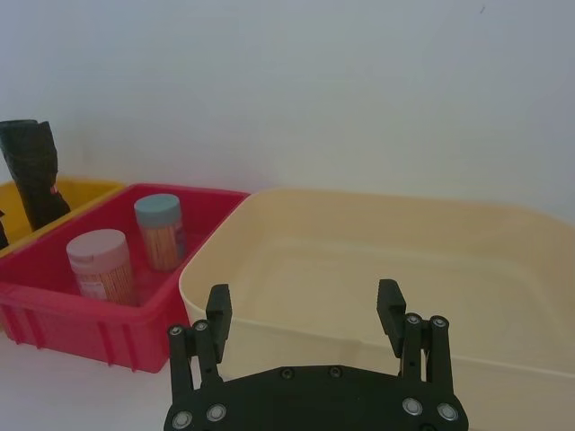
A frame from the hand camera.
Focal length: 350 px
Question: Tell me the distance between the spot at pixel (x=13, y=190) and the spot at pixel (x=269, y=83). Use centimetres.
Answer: Roughly 39.1 centimetres

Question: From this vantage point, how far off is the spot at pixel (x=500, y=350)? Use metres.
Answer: Roughly 0.314 metres

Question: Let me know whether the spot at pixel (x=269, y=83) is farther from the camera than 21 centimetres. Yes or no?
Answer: Yes

